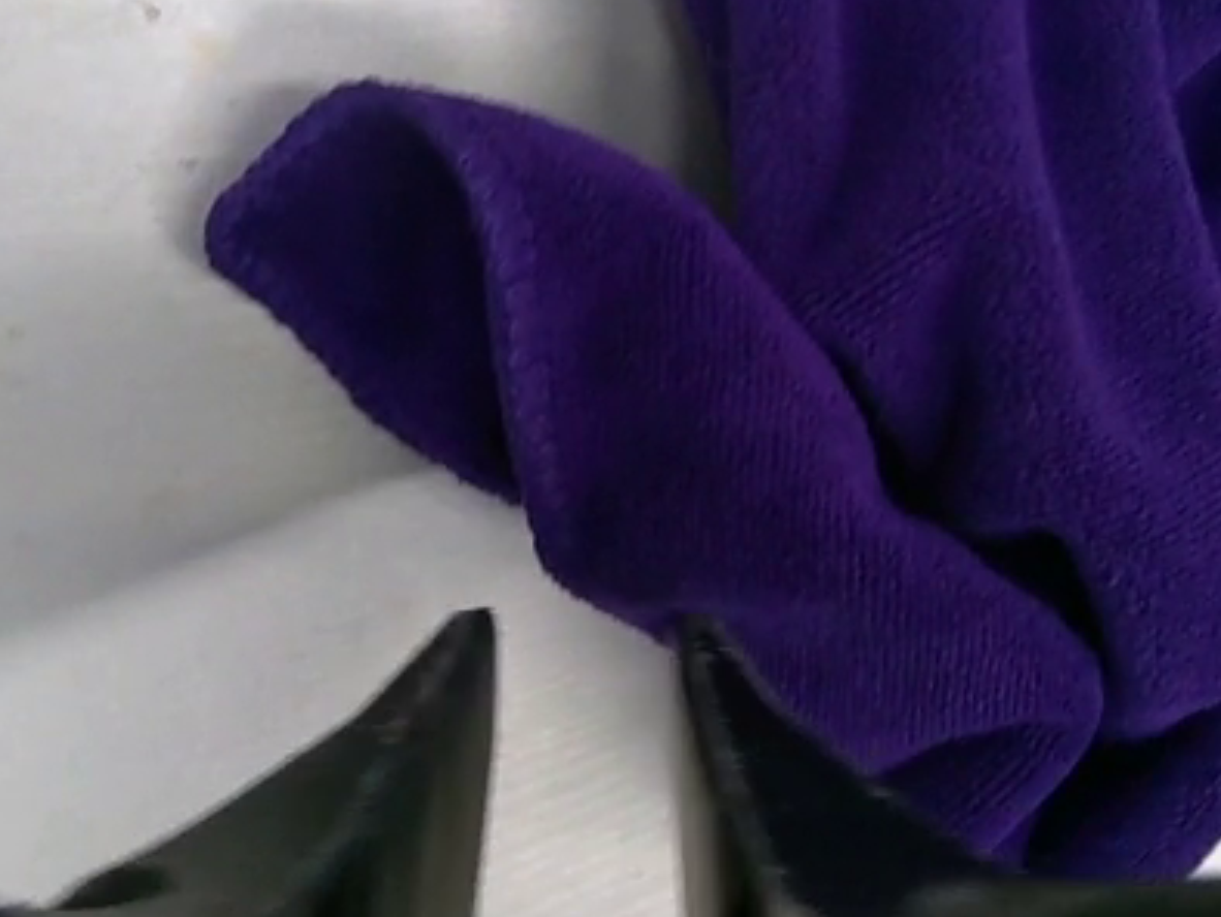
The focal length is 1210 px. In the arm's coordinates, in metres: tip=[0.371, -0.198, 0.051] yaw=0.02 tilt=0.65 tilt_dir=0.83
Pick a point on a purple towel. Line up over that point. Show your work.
Purple towel: pixel (1117, 416)
Spot straight below the gripper: (471, 501)
Gap right in the picture ≈ 0.058 m
Gap up in the picture ≈ 0.026 m
Picture right, in the arm's axes = (cos(yaw), sin(yaw)) = (cos(0.02), sin(0.02)) = (1.000, 0.020)
Picture up, in the arm's axes = (-sin(yaw), cos(yaw)) = (-0.020, 1.000)
Move = gap right × picture right + gap up × picture up = 0.058 × (1.000, 0.020) + 0.026 × (-0.020, 1.000) = (0.057, 0.027) m
Target = tip + move = (0.371, -0.198) + (0.057, 0.027) = (0.428, -0.171) m
Distance to move = √(0.057² + 0.027²) = 0.063 m
Lined up already (within 0.02 m)? 0.063 ≥ 0.02, so no
